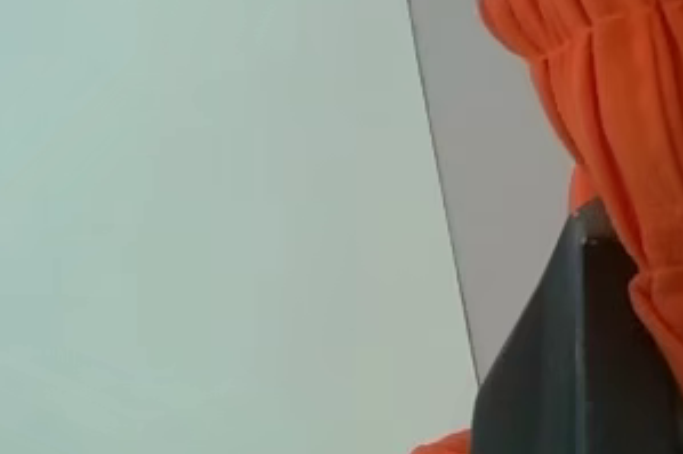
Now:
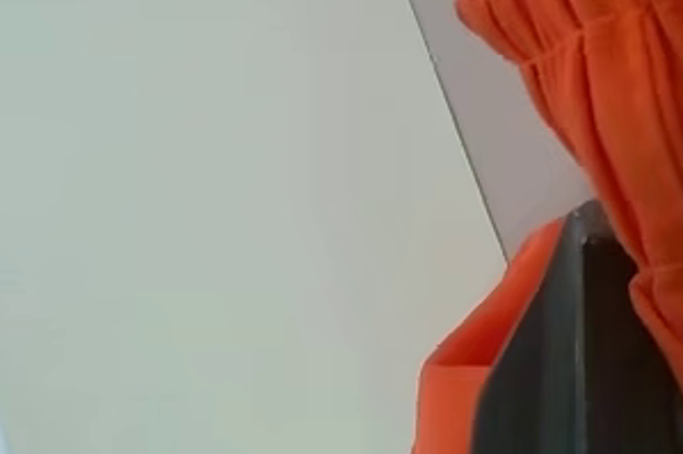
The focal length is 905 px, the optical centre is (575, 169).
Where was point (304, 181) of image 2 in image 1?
[296, 357]
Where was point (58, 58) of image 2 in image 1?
[65, 181]
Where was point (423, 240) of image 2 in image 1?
[409, 442]
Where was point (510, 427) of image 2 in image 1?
on the gripper
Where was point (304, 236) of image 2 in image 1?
[283, 413]
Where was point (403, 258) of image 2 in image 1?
out of view
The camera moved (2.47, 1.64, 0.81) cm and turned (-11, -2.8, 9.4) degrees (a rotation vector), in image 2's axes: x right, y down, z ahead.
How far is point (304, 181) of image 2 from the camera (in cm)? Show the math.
Same point in image 1: (296, 357)
Lens distortion: small
Without the rotation = (296, 357) rotated by (11, 2.8, -9.4) degrees = (369, 218)
Parallax in x = 369 - 304 = 65 px
Pixels from centre = 369 - 575 = -206 px
Depth = (focal length × move right - pixels from centre × move ahead) / parallax = (905 × 2.47 - (-206) × 0.81) / 65 = (2235.35 - (-166.86)) / 65 = 2402.21 / 65 = 37.0 cm
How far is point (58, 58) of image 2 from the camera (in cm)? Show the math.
Same point in image 1: (65, 181)
Lens distortion: too large to triangulate
Depth ≈ 46.6 cm
